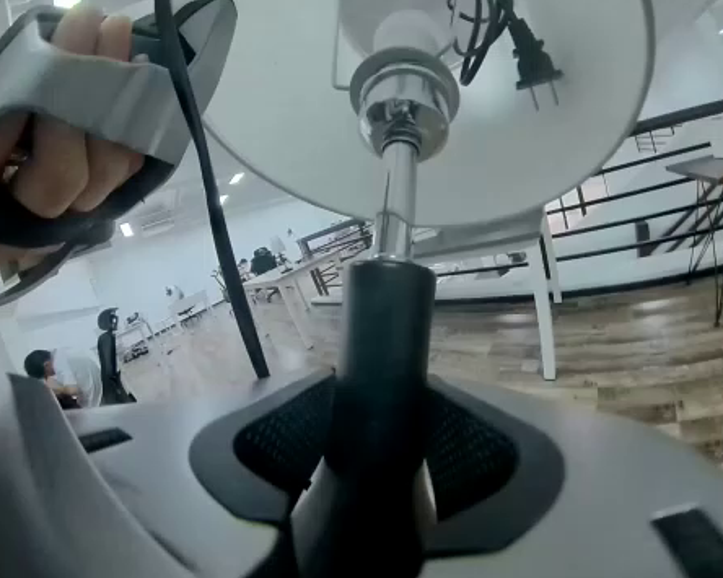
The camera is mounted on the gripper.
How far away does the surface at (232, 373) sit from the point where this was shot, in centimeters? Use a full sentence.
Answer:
Looking through the camera, the surface at (232, 373) is about 259.0 cm away.
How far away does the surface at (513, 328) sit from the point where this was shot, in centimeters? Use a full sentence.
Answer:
Looking through the camera, the surface at (513, 328) is about 154.2 cm away.
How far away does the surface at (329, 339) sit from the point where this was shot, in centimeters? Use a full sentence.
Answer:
Looking through the camera, the surface at (329, 339) is about 256.0 cm away.
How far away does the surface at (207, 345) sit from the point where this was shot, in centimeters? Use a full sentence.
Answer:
Looking through the camera, the surface at (207, 345) is about 374.0 cm away.
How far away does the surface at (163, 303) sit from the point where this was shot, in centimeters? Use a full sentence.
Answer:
Looking through the camera, the surface at (163, 303) is about 518.0 cm away.
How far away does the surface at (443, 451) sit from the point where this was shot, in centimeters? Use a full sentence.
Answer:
Looking through the camera, the surface at (443, 451) is about 8.2 cm away.
